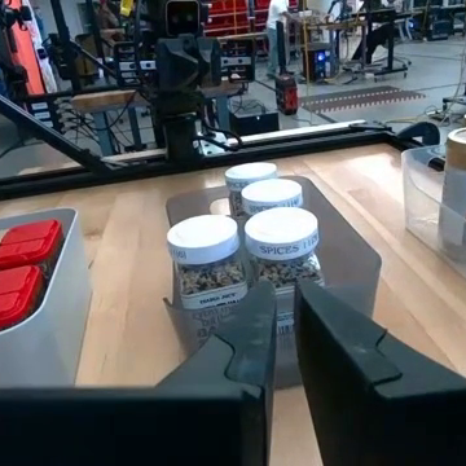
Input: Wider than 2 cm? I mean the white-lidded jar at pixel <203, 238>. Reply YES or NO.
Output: YES
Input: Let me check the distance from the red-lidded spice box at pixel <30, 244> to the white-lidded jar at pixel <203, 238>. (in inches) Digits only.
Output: 6.6
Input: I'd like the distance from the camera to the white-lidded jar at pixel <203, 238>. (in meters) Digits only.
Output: 0.256
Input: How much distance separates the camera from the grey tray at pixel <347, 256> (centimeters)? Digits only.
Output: 31.0
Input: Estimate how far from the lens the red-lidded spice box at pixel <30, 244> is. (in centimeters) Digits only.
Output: 33.9
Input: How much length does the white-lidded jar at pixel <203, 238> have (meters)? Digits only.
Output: 0.058
